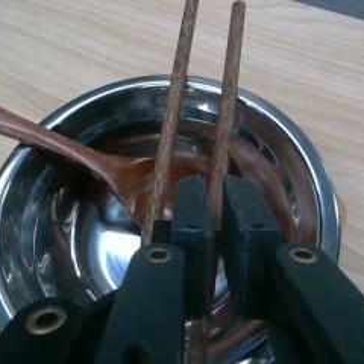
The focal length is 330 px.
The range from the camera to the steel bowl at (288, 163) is 14cm.
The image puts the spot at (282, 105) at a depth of 21cm.
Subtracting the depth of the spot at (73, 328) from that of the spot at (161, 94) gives 11cm.
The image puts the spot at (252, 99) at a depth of 15cm.
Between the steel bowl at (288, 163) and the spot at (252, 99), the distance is 3cm.
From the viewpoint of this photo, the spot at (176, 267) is 7cm away.
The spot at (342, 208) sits 17cm from the camera.
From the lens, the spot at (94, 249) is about 16cm away.
